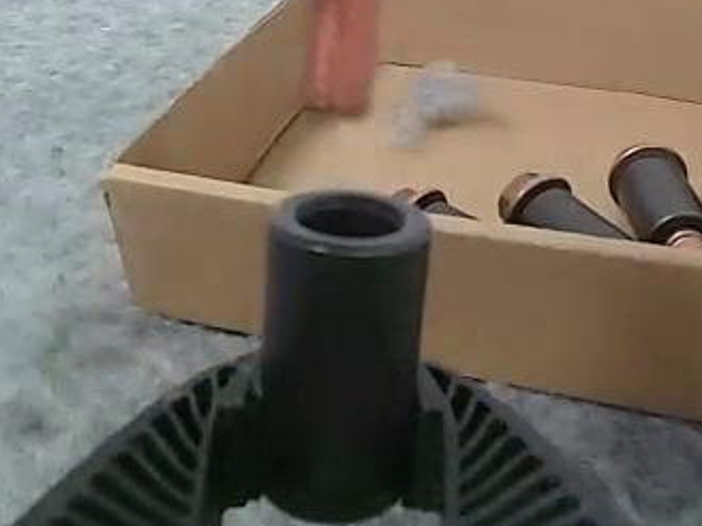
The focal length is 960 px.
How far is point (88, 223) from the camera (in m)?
0.274
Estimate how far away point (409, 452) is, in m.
0.113
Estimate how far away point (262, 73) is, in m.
0.295
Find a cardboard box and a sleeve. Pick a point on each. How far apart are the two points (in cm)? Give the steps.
Cardboard box: at (546, 311), depth ≈ 19.6 cm
Sleeve: at (345, 356), depth ≈ 10.5 cm
Gap in the image plane ≈ 3.7 cm
Depth gap = 19.6 - 10.5 = 9.1 cm
Distance = √(gap in the image plane² + depth gap²) = √(3.7² + 9.1²) = 9.8 cm
